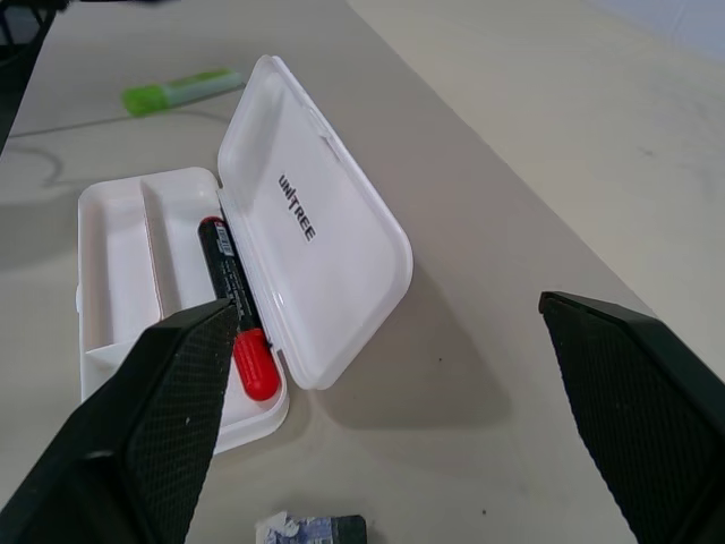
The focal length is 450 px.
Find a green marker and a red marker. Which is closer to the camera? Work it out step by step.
Green marker: pixel (142, 101), depth ≈ 36.7 cm
Red marker: pixel (255, 365), depth ≈ 20.7 cm
Comparison: 20.7 < 36.7
Answer: red marker
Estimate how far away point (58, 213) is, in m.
0.288
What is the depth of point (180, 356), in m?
0.070
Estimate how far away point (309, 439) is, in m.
0.200
